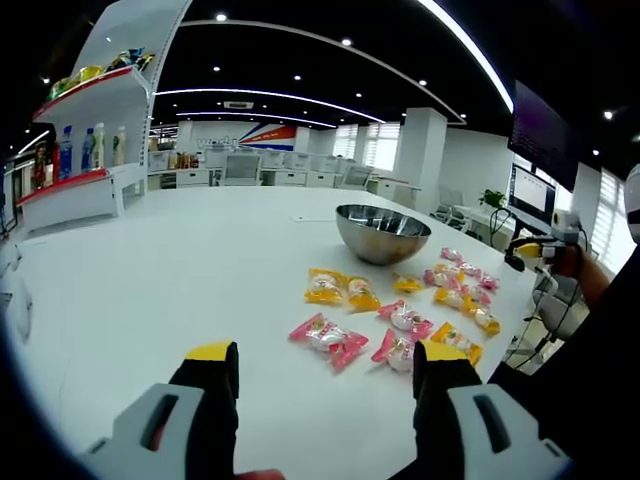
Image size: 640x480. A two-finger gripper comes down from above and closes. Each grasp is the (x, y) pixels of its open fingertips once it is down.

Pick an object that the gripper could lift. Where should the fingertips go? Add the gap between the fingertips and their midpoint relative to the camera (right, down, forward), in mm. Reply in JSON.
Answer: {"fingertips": [[389, 279], [422, 289]], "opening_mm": 62, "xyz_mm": [141, 72, 349]}

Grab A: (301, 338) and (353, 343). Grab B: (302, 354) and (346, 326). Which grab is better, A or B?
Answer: B

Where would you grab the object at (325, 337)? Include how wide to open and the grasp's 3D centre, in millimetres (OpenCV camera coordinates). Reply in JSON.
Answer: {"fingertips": [[301, 321], [357, 361]], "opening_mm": 83, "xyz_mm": [1, 107, 215]}

